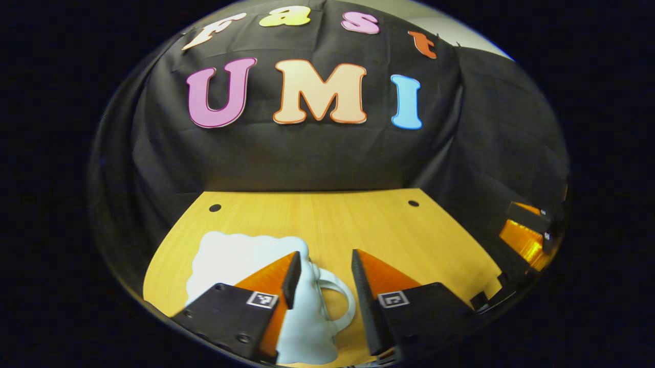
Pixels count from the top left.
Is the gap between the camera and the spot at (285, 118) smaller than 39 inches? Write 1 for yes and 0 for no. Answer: 1
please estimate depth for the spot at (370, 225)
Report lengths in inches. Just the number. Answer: 18.3
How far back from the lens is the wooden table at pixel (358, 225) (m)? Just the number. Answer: 0.463
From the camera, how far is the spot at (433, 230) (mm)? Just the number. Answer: 424
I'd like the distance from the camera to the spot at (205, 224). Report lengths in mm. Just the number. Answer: 380
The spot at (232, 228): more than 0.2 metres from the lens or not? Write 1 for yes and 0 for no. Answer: 1
